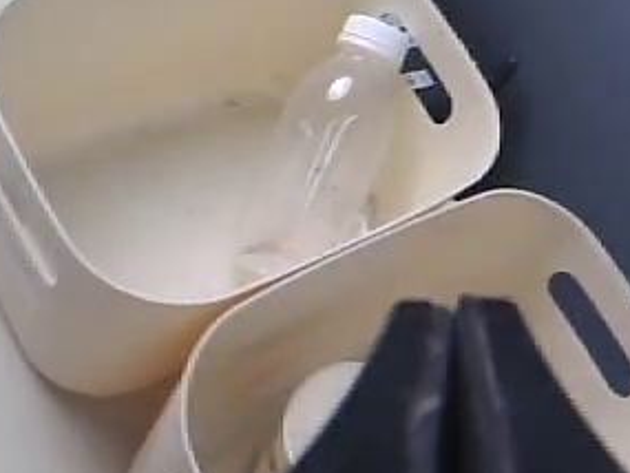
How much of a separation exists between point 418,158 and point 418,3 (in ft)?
0.294

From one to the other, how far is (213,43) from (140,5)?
74 millimetres

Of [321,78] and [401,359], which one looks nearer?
[401,359]

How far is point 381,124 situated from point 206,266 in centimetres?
12.7

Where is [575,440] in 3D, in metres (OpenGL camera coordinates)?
(0.021, -0.016, -0.088)

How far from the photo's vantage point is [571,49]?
1004mm

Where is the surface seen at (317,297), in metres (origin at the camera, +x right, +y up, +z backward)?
(0.001, -0.028, -0.532)

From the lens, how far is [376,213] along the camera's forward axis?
661mm

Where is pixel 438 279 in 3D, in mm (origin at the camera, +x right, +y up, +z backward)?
(67, -24, -598)

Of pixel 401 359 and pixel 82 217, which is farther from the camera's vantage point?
pixel 82 217

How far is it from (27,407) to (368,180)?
20.5 centimetres

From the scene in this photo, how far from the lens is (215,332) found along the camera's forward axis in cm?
47.0

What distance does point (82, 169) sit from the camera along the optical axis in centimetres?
63.8

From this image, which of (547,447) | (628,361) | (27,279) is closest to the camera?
(547,447)

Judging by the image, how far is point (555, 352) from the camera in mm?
603

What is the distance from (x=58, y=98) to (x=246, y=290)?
18.8 cm

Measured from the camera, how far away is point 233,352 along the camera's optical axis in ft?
1.728

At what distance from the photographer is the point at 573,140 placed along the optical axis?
3.382 ft

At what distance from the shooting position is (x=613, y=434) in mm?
579

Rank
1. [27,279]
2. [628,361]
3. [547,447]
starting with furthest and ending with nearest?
[628,361], [27,279], [547,447]

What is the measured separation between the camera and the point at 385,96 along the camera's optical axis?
609mm

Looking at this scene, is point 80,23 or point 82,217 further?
point 82,217

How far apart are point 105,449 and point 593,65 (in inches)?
23.75
